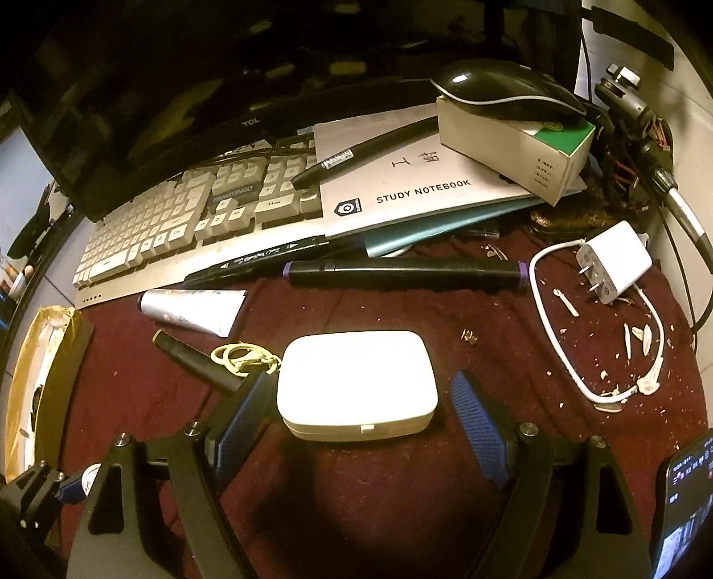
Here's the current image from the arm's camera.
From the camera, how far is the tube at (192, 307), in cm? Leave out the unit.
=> 16.9
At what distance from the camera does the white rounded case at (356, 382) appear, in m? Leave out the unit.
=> 0.105
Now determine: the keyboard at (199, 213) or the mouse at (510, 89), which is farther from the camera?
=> keyboard
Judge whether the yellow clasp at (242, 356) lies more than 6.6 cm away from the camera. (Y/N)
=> Y.
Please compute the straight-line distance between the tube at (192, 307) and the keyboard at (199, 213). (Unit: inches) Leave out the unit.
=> 4.3
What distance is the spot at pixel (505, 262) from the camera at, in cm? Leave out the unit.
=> 13.6
